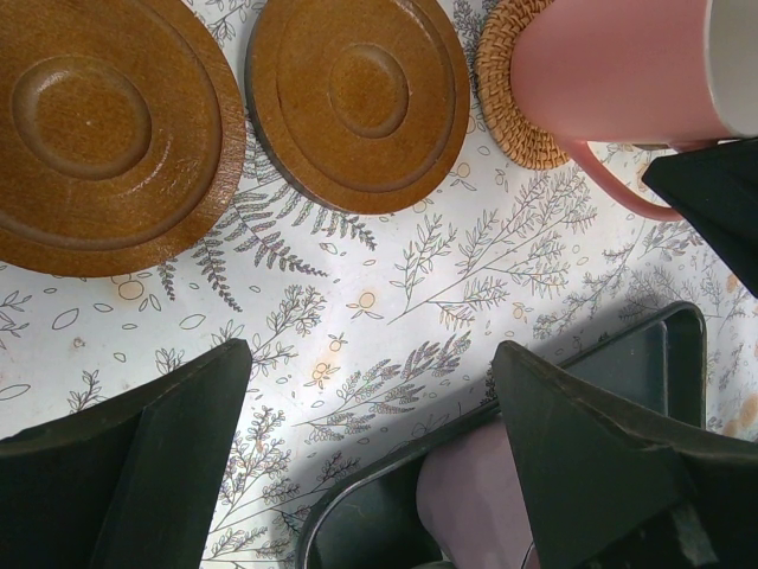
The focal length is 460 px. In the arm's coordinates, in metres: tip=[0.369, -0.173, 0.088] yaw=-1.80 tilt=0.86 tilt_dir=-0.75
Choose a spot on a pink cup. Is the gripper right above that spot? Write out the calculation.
Pink cup: at (641, 71)
Going straight down, the gripper lands at: (290, 309)
Gap right in the image ≈ 0.111 m
Gap up in the image ≈ 0.098 m
Image right, in the arm's axes = (cos(yaw), sin(yaw)) = (cos(-1.80), sin(-1.80)) = (-0.227, -0.974)
Image up, in the arm's axes = (-sin(yaw), cos(yaw)) = (0.974, -0.227)
Move = gap right × image right + gap up × image up = 0.111 × (-0.227, -0.974) + 0.098 × (0.974, -0.227) = (0.070, -0.130) m
Target = tip + move = (0.369, -0.173) + (0.070, -0.130) = (0.439, -0.303) m
Distance to move = √(0.070² + (-0.130)²) = 0.148 m
Lined up (within 0.02 m)? 0.148 ≥ 0.02, so no
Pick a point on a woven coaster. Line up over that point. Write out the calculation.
Woven coaster: at (527, 145)
Going straight down, the gripper lands at: (290, 309)
Gap right in the image ≈ 0.137 m
Gap up in the image ≈ 0.083 m
Image right, in the arm's axes = (cos(yaw), sin(yaw)) = (cos(-1.80), sin(-1.80)) = (-0.227, -0.974)
Image up, in the arm's axes = (-sin(yaw), cos(yaw)) = (0.974, -0.227)
Move = gap right × image right + gap up × image up = 0.137 × (-0.227, -0.974) + 0.083 × (0.974, -0.227) = (0.050, -0.152) m
Target = tip + move = (0.369, -0.173) + (0.050, -0.152) = (0.419, -0.325) m
Distance to move = √(0.050² + (-0.152)²) = 0.160 m
Lined up before moving (within 0.02 m)? 0.160 ≥ 0.02, so no
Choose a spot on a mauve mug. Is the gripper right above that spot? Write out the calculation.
Mauve mug: at (471, 510)
Going straight down, the gripper lands at: (290, 309)
Gap right in the image ≈ 0.071 m
Gap up in the image ≈ -0.097 m
Image right, in the arm's axes = (cos(yaw), sin(yaw)) = (cos(-1.80), sin(-1.80)) = (-0.227, -0.974)
Image up, in the arm's axes = (-sin(yaw), cos(yaw)) = (0.974, -0.227)
Move = gap right × image right + gap up × image up = 0.071 × (-0.227, -0.974) + (-0.097) × (0.974, -0.227) = (-0.111, -0.047) m
Target = tip + move = (0.369, -0.173) + (-0.111, -0.047) = (0.258, -0.220) m
Distance to move = √((-0.111)² + (-0.047)²) = 0.121 m
Lined up (within 0.02 m)? 0.121 ≥ 0.02, so no
